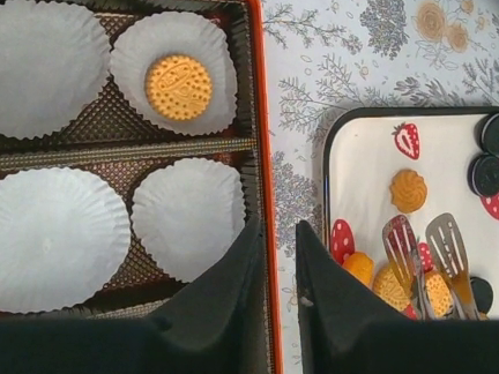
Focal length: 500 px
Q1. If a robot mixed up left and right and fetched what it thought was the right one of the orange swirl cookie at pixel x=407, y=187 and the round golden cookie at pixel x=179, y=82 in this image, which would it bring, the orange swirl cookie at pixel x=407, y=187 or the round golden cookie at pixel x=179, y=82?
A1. the round golden cookie

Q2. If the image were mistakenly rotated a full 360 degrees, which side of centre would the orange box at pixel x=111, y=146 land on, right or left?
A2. left

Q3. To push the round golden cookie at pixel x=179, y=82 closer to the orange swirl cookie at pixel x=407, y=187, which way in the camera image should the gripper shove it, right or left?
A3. right

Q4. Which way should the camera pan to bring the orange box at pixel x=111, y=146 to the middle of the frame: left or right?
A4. left

